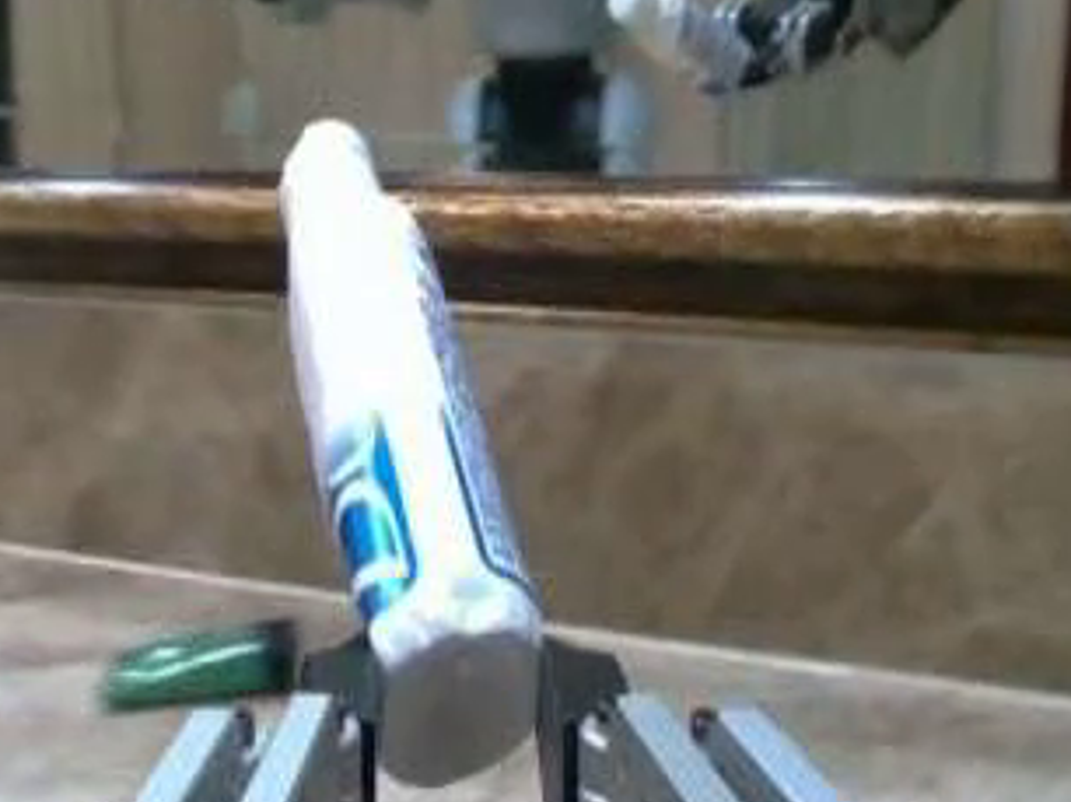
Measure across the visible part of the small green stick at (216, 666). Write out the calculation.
Physical size ≈ 9.8 cm
Opposite edges: (103, 683), (297, 655)
Size in pixels = √((297 - 103)² + (683 - 655)²) = 196 px
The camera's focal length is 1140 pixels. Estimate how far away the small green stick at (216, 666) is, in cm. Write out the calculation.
Depth = focal length × physical size / size in pixels = 1140 × 9.8 / 196 = 57.0 cm
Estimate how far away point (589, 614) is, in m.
0.593
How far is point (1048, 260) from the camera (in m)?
0.479
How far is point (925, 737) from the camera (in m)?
0.510
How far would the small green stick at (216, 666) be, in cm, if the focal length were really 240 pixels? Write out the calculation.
Depth = focal length × physical size / size in pixels = 240 × 9.8 / 196 = 12.0 cm
